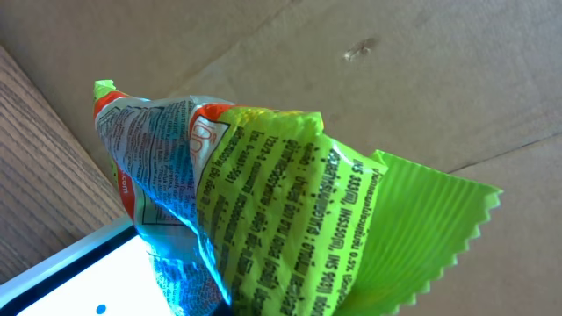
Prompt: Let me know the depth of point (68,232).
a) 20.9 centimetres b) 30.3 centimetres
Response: a

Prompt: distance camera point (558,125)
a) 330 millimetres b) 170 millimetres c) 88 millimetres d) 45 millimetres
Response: b

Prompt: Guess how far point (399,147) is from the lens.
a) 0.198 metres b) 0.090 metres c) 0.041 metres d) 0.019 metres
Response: a

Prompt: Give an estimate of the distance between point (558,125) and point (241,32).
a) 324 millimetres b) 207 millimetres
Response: b

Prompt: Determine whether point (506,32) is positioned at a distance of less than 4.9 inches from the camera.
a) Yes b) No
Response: b

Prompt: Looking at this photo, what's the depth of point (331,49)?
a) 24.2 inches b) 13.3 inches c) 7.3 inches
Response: c

